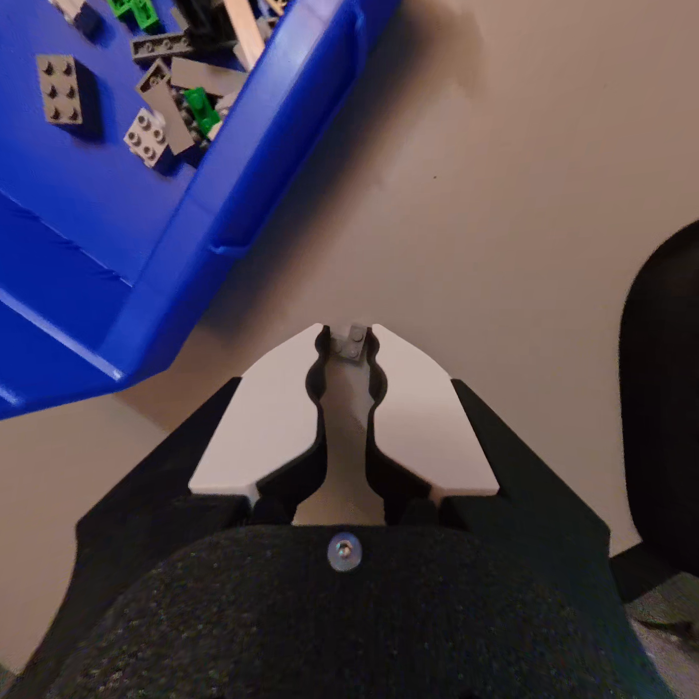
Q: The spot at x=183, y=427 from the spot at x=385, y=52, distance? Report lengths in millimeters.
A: approx 161 millimeters
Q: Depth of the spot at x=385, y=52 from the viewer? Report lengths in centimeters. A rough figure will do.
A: It's 12 centimeters away.
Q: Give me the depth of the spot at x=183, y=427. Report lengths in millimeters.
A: 75 millimeters from the camera.
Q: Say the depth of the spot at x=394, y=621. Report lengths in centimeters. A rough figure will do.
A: Roughly 4 centimeters from the viewpoint.
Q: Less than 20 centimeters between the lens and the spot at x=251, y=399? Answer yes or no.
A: yes
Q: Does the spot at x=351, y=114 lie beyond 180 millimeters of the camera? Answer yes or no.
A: no
